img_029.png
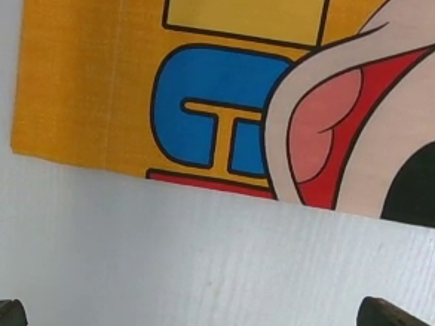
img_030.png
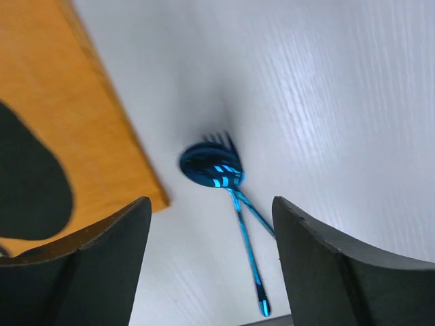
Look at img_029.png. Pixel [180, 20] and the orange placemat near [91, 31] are 1.7 inches apart.
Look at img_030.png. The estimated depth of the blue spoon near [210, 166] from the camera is 7.5 inches.
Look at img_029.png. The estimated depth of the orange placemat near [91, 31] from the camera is 11.1 inches.
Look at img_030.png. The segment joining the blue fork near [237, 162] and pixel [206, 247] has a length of 3.7 inches.
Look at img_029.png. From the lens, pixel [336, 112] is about 11.1 inches away.
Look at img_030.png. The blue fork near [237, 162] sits 7.8 inches from the camera.
